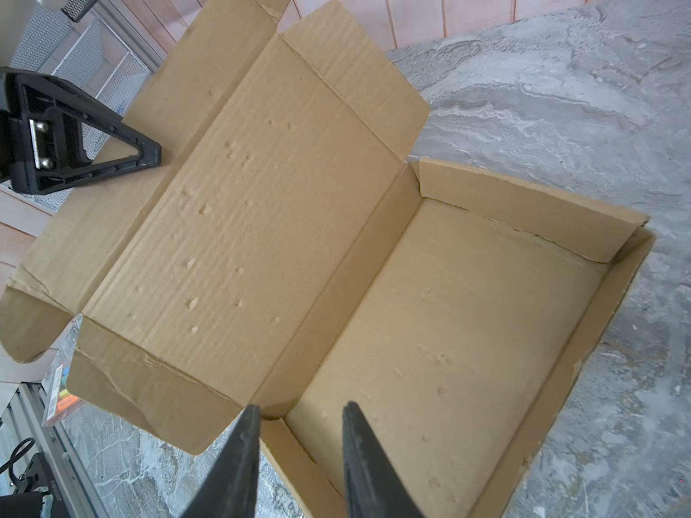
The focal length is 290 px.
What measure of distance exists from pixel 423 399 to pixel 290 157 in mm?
221

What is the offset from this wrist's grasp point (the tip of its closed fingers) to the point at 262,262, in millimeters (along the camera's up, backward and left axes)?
(46, -147, 56)

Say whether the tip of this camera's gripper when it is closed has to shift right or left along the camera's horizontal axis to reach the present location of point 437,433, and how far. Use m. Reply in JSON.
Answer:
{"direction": "right", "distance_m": 0.087}

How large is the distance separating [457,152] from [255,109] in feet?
0.747

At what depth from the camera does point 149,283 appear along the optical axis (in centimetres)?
20.4

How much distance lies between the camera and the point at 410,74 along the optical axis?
1.370ft

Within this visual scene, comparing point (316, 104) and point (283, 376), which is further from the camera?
point (283, 376)

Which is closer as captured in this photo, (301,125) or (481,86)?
(301,125)

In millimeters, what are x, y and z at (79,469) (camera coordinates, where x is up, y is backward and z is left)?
(-291, -374, 390)

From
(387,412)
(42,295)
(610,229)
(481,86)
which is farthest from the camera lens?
(481,86)

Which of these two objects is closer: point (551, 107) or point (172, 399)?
point (172, 399)

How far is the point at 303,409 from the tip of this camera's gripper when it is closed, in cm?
22.3

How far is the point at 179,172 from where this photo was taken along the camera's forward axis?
20.2 centimetres

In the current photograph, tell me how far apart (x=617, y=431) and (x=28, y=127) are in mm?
409

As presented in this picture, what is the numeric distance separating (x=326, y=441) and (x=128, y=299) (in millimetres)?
210

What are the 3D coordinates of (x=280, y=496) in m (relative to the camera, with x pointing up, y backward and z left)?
(-0.208, -0.271, 0.063)

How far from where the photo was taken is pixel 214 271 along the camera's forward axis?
0.733ft

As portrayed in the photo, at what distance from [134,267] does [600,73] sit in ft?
1.474

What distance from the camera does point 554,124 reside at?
314 millimetres

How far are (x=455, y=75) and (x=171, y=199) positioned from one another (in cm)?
36.6

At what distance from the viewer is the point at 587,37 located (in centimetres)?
33.6

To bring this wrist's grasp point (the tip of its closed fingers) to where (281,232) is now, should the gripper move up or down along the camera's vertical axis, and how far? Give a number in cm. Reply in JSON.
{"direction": "up", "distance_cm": 7.0}

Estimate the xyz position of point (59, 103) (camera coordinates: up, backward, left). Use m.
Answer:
(0.090, -0.151, 0.177)

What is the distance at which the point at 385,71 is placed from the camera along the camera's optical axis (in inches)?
10.00

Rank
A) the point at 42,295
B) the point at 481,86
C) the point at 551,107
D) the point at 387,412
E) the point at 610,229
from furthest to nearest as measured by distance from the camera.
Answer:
the point at 481,86 > the point at 551,107 > the point at 387,412 > the point at 610,229 > the point at 42,295

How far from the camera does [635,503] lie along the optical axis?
0.206 m

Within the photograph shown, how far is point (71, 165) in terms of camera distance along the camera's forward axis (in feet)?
0.589
